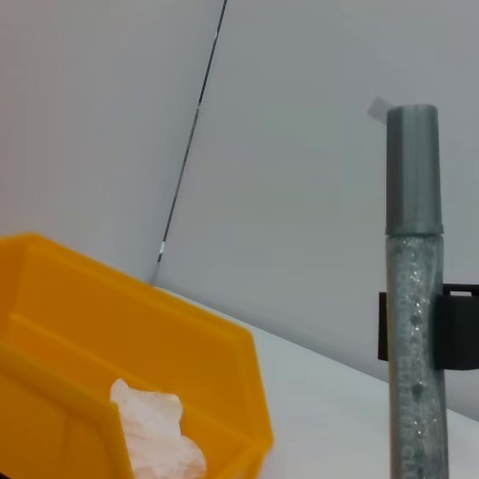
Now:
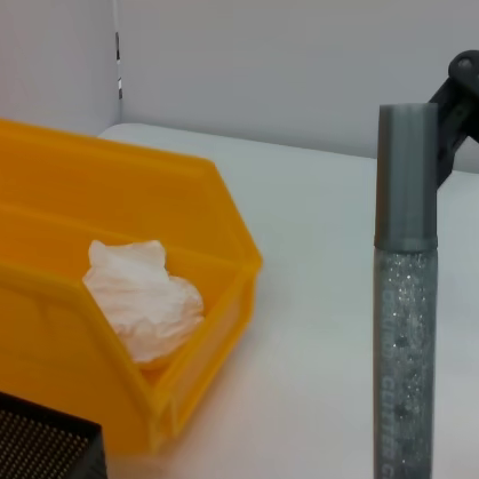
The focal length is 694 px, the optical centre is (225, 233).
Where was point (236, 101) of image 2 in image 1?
[265, 293]
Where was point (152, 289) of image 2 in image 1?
[162, 441]
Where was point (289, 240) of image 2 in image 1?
[293, 436]
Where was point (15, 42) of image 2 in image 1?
[89, 190]
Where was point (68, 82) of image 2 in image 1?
[120, 236]
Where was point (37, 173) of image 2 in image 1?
[83, 303]
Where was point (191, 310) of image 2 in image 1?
[194, 473]
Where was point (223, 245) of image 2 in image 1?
[240, 416]
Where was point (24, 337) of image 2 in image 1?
[38, 450]
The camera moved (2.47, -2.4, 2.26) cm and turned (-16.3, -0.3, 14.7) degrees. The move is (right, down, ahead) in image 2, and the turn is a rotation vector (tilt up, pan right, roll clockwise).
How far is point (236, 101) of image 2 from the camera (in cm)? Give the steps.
In image 1: (265, 293)
Lens distortion: small
Corrected for the turn = (265, 293) rotated by (16.3, 0.3, -14.7) degrees = (258, 83)
Disparity in x = 258 - 236 = 22 px
Pixels from centre = 258 - 225 = 33 px
Depth = (focal length * move right - pixels from centre * move ahead) / disparity = (694 * 2.47 - 33 * 2.26) / 22 = (1714.18 - 74.58) / 22 = 1639.6 / 22 = 74.5 cm
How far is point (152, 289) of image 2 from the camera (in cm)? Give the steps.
In image 1: (162, 441)
Lens distortion: small
Corrected for the turn = (162, 441) rotated by (16.3, 0.3, -14.7) degrees = (196, 248)
Disparity in x = 196 - 152 = 44 px
Pixels from centre = 196 - 225 = -29 px
Depth = (focal length * move right - pixels from centre * move ahead) / disparity = (694 * 2.47 - (-29) * 2.26) / 44 = (1714.18 - (-65.54)) / 44 = 1779.72 / 44 = 40.4 cm
